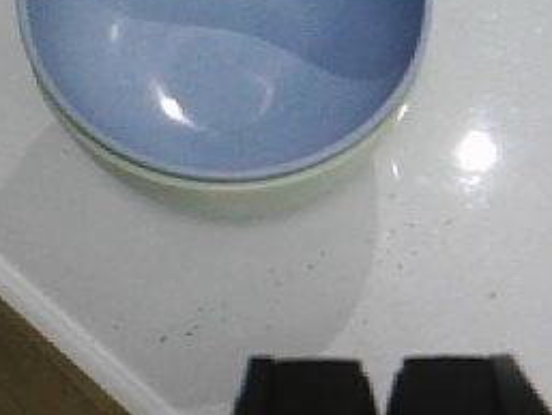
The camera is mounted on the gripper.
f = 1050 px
point (237, 5) depth value (mm): 406
point (293, 3) depth value (mm): 403
point (170, 188) depth value (mm): 342
point (31, 392) depth value (mm): 1154
point (458, 297) depth value (mm): 372
point (56, 342) depth value (mm): 367
point (514, 183) depth (mm): 395
